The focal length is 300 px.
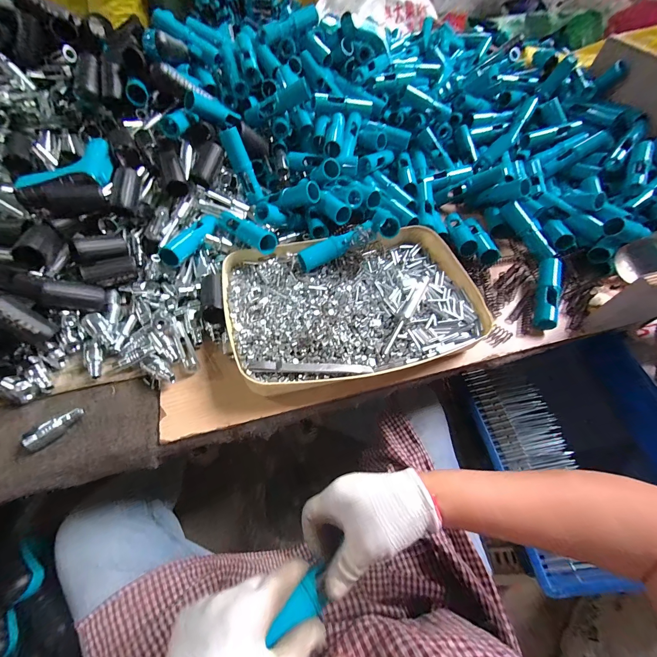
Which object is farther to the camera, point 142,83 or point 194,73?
point 194,73

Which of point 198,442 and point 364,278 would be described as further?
point 364,278

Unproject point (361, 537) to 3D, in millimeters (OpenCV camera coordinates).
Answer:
(27, 172, 250)

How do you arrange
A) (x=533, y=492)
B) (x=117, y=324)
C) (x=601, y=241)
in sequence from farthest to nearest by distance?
(x=601, y=241), (x=117, y=324), (x=533, y=492)

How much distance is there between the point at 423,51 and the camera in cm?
84.5

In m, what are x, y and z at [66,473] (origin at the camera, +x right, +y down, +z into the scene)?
(-0.275, 0.153, 0.320)

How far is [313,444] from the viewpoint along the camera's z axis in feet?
2.870

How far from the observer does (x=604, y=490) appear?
253 mm

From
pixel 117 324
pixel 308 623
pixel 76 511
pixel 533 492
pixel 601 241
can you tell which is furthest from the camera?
pixel 601 241

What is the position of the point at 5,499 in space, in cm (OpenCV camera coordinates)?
(-32.3, 17.1, 30.4)

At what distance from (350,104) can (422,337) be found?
0.485 metres

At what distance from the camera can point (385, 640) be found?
23.2 cm

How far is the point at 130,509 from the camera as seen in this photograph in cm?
46.8

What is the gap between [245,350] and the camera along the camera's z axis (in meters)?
0.346

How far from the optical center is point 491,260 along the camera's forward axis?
479mm

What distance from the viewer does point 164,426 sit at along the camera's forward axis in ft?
1.132

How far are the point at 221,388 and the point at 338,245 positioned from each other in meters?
0.247

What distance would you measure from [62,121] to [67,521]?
24.37 inches

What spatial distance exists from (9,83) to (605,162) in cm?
104.8

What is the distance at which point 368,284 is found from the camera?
444 millimetres

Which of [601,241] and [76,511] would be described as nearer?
[76,511]

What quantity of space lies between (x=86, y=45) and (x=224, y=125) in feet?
0.785

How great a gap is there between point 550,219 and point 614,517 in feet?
1.617
